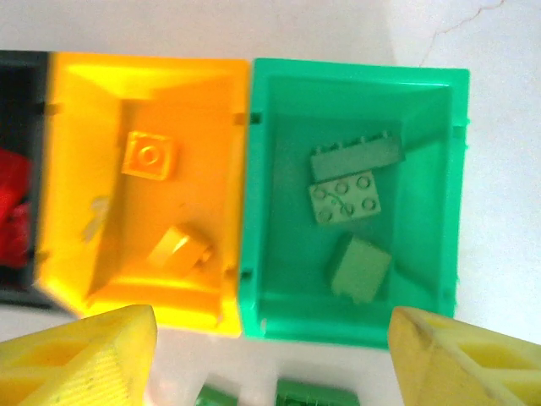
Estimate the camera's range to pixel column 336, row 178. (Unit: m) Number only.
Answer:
0.238
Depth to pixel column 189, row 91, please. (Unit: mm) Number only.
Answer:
223
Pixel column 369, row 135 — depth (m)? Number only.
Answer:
0.256
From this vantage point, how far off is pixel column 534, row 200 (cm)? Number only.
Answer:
25.2
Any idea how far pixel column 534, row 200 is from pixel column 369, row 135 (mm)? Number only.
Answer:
135
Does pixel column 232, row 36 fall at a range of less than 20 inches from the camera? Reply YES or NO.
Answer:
YES
